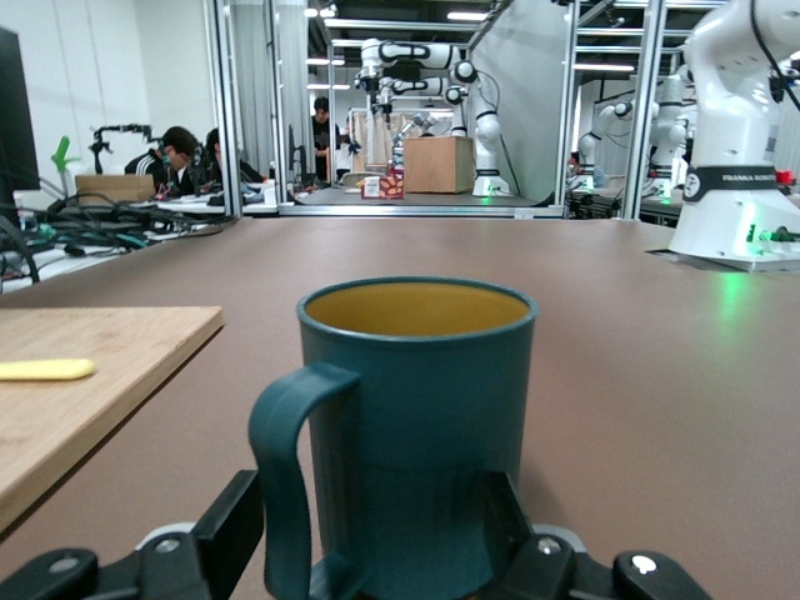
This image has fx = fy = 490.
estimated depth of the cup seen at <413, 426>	12 cm
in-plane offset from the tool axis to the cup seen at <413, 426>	right by 1 cm, then up by 4 cm
